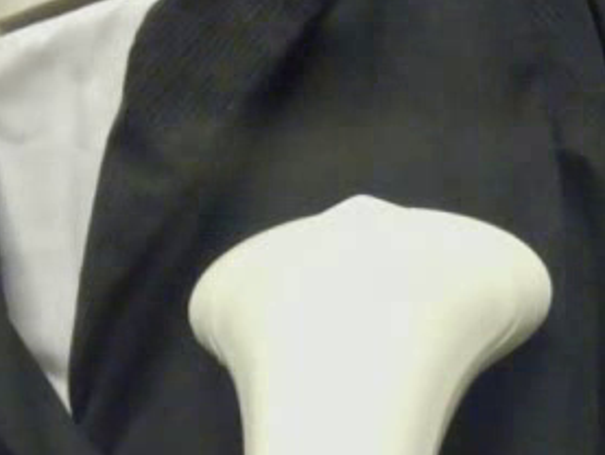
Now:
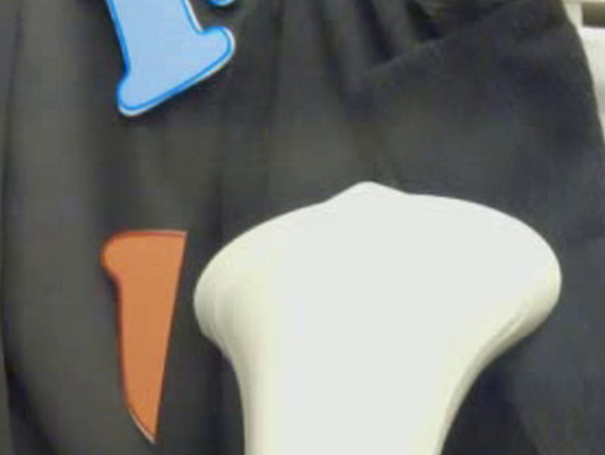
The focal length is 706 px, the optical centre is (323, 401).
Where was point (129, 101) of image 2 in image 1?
out of view
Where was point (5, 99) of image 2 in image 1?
out of view
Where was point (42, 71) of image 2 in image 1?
out of view
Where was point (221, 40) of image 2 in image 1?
out of view
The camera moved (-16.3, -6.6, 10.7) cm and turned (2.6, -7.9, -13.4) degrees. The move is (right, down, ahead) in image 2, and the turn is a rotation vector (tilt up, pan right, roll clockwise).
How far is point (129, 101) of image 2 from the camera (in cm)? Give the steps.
Same point in image 1: out of view, so can't triangulate
Estimated depth ~ 72.5 cm
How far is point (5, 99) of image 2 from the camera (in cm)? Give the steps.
Same point in image 1: out of view, so can't triangulate
Estimated depth ~ 72.1 cm
